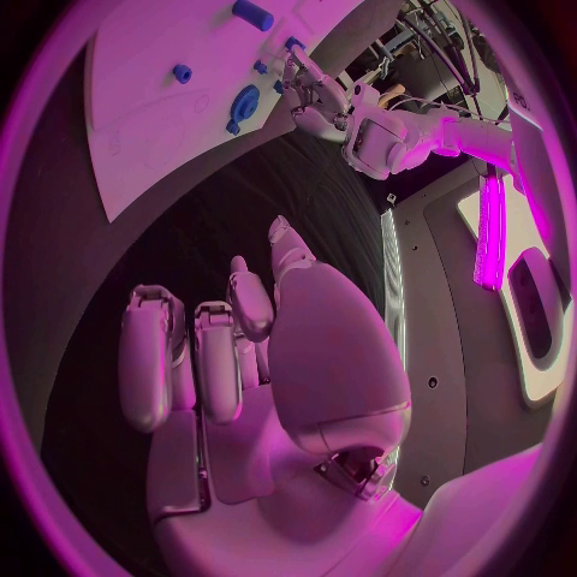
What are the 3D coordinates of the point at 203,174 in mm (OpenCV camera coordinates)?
(-178, -202, 301)

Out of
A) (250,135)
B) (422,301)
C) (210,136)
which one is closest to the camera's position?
(210,136)

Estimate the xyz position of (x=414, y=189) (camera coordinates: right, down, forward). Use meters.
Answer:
(2.361, -1.448, 2.177)

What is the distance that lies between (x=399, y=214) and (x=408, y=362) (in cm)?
213.2

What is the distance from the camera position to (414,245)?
177.9 cm

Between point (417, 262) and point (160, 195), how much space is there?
7.751 feet

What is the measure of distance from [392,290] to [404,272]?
0.885 feet

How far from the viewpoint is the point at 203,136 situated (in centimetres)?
19.4

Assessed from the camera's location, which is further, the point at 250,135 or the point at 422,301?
the point at 422,301

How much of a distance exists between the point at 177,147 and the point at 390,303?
82.27 inches

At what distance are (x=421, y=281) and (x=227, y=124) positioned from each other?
2.100m

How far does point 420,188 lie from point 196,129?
3454 mm

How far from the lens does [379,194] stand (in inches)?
100.90

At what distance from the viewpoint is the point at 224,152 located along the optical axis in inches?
12.13

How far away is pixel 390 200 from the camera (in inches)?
99.88

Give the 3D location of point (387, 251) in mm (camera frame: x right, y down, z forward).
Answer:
(1550, -444, 2122)

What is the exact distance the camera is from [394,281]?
5.849 ft

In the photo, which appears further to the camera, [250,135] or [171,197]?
[250,135]

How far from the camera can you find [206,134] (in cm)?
19.4

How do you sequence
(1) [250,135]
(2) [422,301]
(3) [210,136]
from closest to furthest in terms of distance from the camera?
(3) [210,136] < (1) [250,135] < (2) [422,301]

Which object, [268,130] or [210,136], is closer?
[210,136]

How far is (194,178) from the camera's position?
0.276 meters

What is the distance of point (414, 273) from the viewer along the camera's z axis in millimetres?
1608
